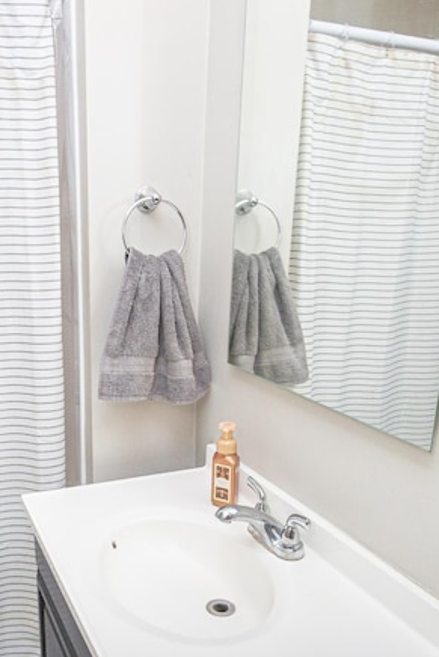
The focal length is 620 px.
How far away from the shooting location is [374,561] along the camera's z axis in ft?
3.51

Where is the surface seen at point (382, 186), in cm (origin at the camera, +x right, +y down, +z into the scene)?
(26, -22, 110)

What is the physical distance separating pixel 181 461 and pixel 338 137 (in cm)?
94

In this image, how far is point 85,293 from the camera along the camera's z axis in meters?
1.52

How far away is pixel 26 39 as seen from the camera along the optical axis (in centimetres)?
144

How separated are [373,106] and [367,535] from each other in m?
0.74

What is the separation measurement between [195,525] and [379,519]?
1.39ft

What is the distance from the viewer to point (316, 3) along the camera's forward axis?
1235 millimetres

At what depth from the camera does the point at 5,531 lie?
1.55 meters

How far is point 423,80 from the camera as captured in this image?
1.01m

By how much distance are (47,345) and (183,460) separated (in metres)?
0.51

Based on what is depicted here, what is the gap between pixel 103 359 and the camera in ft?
4.91

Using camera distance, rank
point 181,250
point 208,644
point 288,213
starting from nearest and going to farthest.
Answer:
point 208,644
point 288,213
point 181,250

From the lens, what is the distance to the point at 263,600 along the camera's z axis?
113 centimetres

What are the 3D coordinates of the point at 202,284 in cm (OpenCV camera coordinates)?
(-5, -10, 165)

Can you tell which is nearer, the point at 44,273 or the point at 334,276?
the point at 334,276

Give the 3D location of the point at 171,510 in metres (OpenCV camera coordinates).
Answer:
(-0.11, 0.42, 1.36)

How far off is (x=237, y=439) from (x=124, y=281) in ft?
1.58

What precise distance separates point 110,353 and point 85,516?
1.30 feet

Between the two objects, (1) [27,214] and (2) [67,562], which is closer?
(2) [67,562]

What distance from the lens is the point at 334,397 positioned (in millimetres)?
1183

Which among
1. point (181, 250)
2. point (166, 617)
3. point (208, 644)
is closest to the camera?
point (208, 644)

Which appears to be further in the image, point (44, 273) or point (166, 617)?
point (44, 273)
